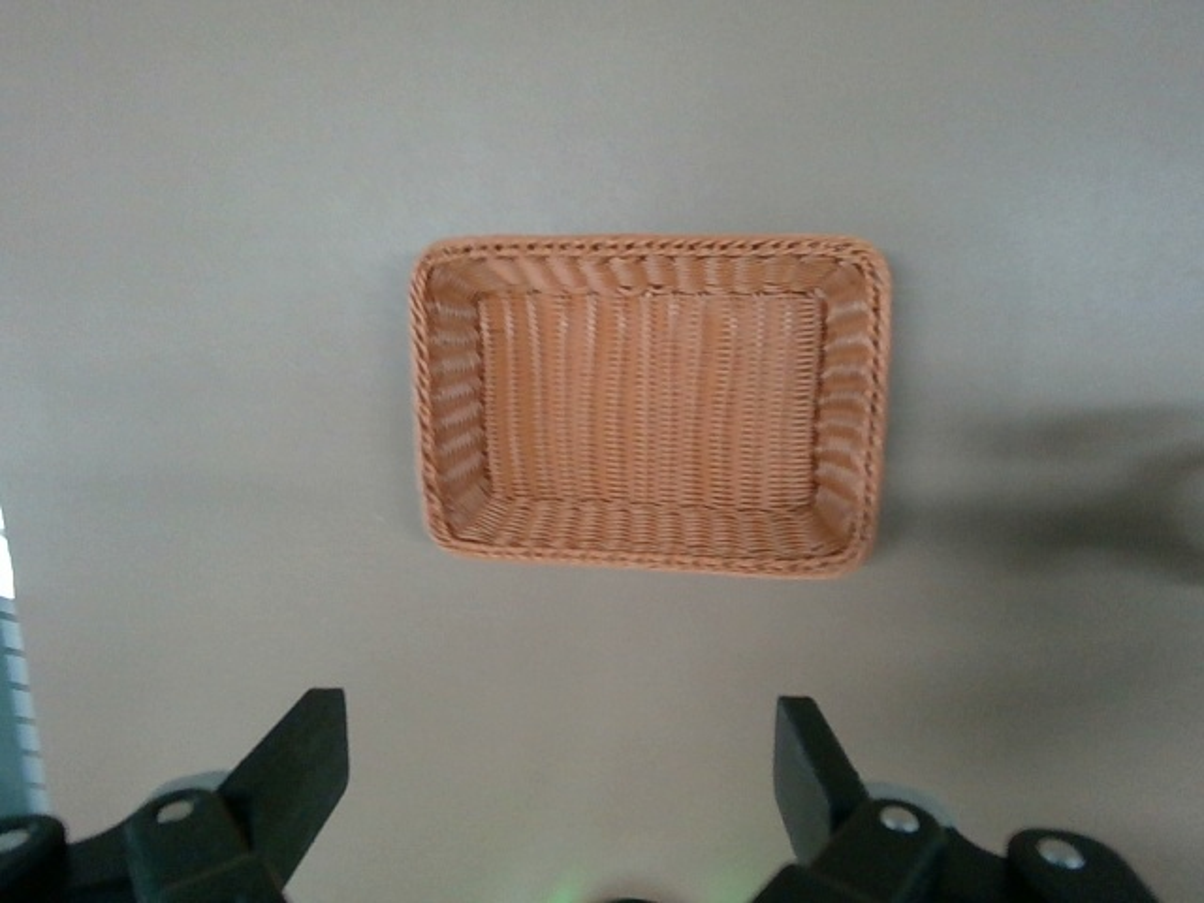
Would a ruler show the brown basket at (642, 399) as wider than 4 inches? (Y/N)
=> Y.
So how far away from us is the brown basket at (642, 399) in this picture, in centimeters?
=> 59.1
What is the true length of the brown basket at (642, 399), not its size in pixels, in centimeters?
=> 34.3
